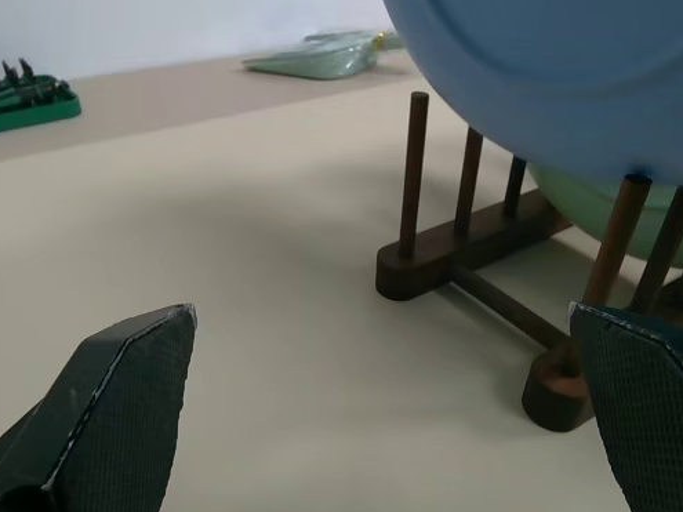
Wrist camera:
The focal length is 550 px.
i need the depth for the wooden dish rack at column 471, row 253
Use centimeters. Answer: around 26.6 cm
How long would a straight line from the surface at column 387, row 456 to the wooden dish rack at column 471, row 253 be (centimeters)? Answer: around 12.2 cm
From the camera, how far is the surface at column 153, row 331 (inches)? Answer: around 3.2 in
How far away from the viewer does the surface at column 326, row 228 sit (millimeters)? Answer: around 303 mm
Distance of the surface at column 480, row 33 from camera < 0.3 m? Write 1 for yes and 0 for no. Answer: 1
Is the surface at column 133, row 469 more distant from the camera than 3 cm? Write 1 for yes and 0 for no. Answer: 1
